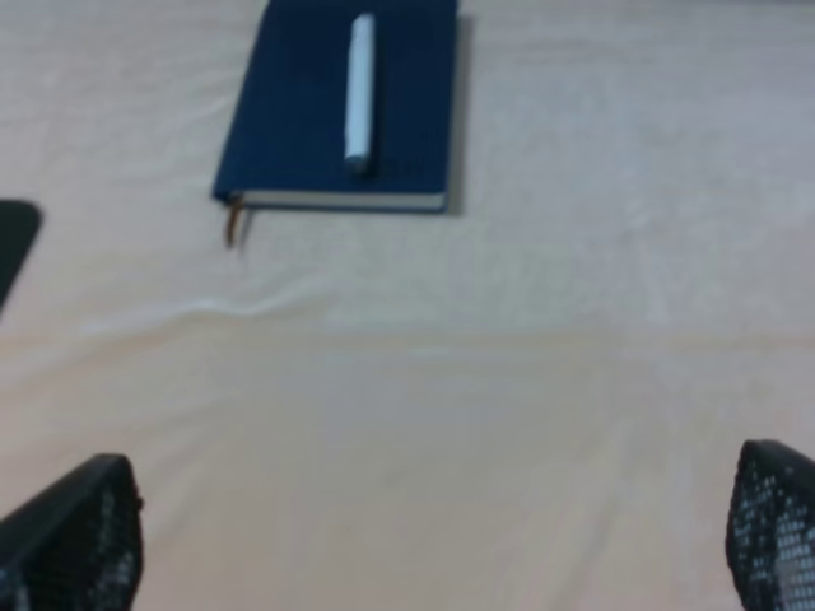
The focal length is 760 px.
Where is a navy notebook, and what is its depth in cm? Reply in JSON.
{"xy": [284, 159], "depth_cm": 51.9}
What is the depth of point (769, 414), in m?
0.426
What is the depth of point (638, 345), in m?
0.453
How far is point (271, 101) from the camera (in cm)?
55.3
